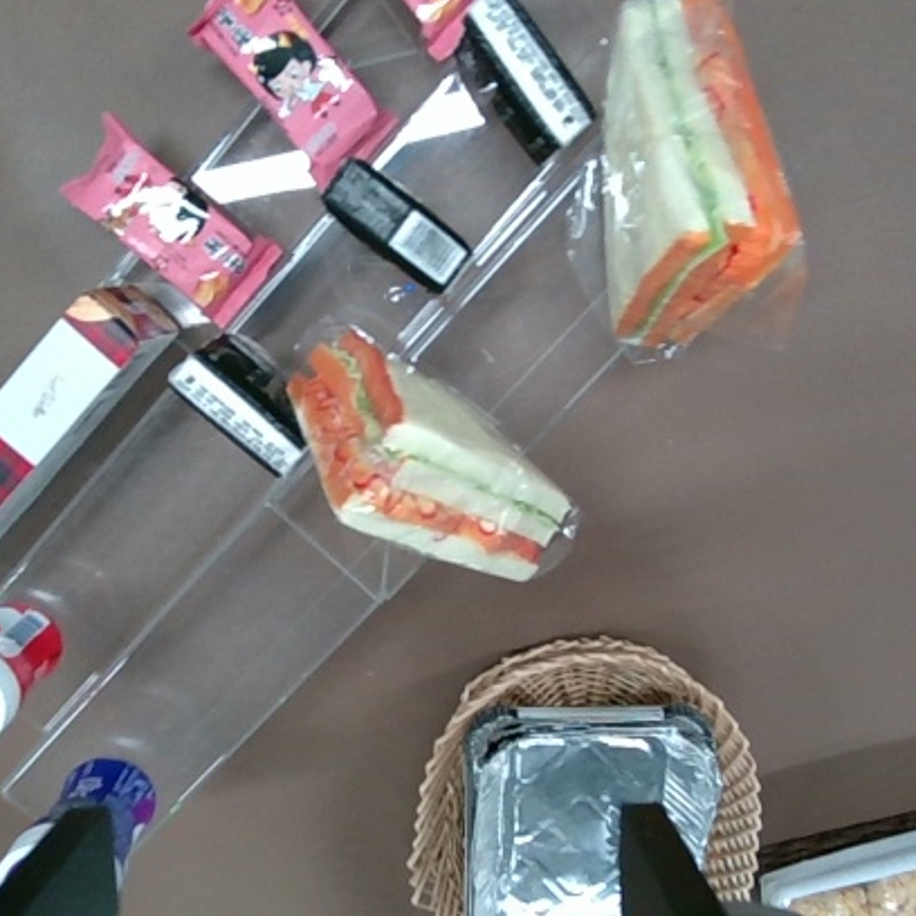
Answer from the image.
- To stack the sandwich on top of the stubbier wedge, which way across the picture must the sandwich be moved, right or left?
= left
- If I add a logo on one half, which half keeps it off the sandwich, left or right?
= left
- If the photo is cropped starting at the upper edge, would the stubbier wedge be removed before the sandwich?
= no
